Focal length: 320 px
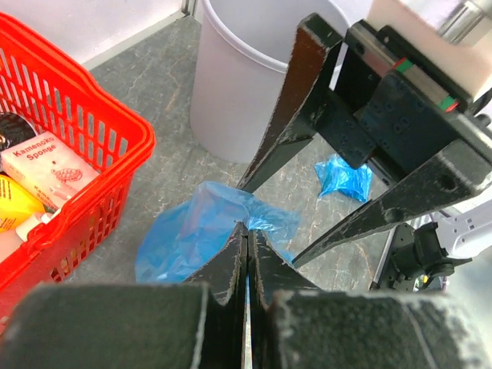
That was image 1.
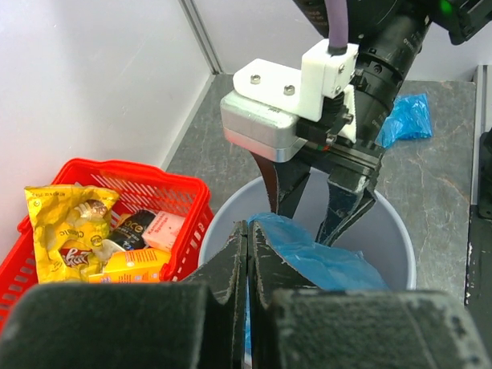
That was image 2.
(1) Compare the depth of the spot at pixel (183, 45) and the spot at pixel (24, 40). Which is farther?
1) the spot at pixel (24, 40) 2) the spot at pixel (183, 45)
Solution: 2) the spot at pixel (183, 45)
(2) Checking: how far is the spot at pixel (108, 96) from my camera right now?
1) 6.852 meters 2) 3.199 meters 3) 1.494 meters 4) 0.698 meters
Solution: 4) 0.698 meters
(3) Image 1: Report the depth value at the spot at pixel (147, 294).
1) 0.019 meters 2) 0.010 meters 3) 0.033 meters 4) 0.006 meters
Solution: 3) 0.033 meters
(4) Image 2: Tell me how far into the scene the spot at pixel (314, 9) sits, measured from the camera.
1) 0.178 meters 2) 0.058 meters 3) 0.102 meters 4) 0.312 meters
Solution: 1) 0.178 meters
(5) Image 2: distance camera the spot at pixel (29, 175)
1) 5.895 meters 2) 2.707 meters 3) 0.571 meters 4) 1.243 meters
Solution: 3) 0.571 meters
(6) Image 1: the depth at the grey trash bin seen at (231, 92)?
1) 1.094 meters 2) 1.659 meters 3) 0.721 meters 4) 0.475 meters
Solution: 4) 0.475 meters
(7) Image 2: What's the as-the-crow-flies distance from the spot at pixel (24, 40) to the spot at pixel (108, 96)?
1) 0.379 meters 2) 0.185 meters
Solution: 2) 0.185 meters
